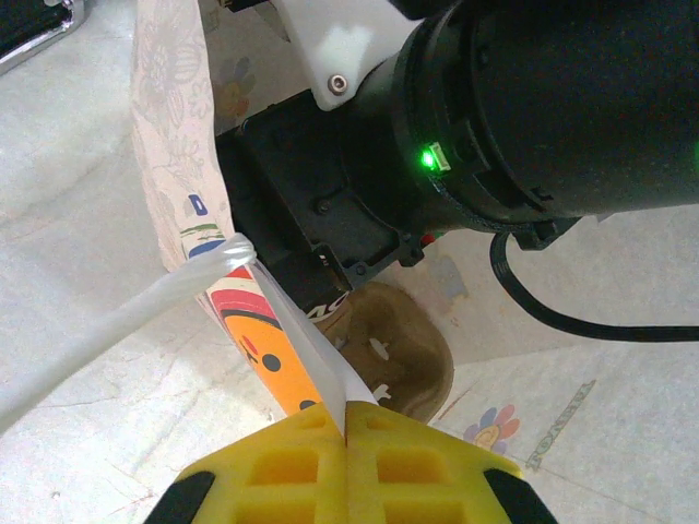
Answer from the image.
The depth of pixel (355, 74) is 12.9 centimeters.
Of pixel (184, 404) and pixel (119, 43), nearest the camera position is pixel (184, 404).
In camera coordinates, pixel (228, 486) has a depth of 6.0 centimeters.
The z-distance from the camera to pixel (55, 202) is 30.7 centimeters.
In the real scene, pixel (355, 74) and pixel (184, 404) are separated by 25.4 centimeters, point to point.
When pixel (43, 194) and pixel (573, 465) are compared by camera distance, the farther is pixel (573, 465).
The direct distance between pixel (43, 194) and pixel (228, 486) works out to 32.7 centimeters.
